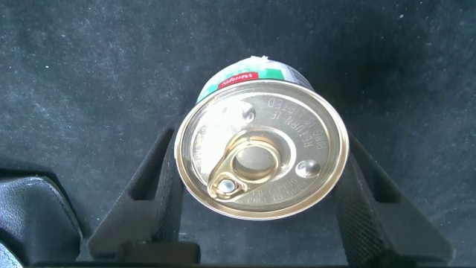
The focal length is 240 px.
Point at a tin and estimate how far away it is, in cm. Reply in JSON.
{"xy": [262, 141], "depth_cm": 9.3}
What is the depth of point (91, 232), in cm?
16.8
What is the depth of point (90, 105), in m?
0.114
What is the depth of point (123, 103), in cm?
11.3
